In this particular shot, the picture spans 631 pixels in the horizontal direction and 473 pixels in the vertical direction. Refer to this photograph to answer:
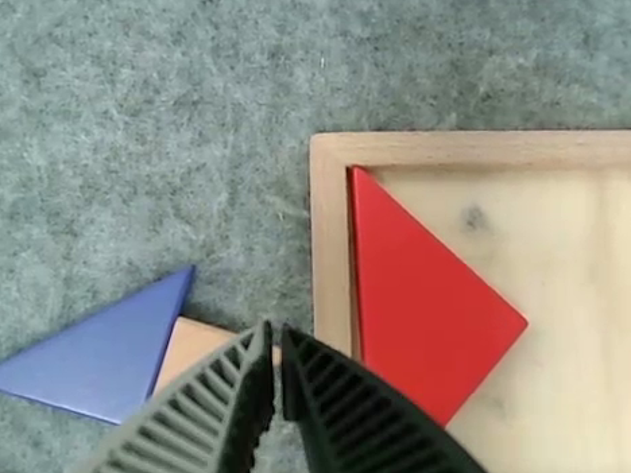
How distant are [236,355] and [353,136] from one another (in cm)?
6.9

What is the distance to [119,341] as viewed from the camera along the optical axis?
0.497 ft

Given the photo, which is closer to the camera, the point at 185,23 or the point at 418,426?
the point at 418,426

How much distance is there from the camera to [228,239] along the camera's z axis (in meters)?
0.161

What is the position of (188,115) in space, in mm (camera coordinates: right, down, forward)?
(-33, -32, 162)

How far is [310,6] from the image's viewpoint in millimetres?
165

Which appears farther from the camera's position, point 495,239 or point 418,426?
point 495,239

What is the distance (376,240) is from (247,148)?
42 mm

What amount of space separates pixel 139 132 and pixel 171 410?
86 millimetres

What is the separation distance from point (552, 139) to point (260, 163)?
0.076 metres

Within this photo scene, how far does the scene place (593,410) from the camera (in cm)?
16.3

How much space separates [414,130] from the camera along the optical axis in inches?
6.47

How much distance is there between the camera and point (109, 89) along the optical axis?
161 millimetres

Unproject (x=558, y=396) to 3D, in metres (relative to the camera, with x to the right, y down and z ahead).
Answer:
(0.065, 0.043, 0.162)

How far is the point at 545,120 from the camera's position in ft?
0.546

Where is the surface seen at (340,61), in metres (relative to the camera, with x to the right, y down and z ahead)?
(0.007, -0.046, 0.165)

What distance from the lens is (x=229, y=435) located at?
0.306ft

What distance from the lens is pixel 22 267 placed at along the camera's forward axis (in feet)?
0.518

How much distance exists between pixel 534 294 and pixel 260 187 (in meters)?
0.078

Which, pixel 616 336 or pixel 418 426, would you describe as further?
pixel 616 336

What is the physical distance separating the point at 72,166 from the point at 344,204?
7.1cm
